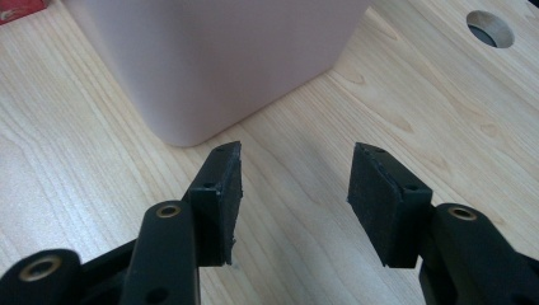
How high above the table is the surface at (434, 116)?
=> 0.0 centimetres.
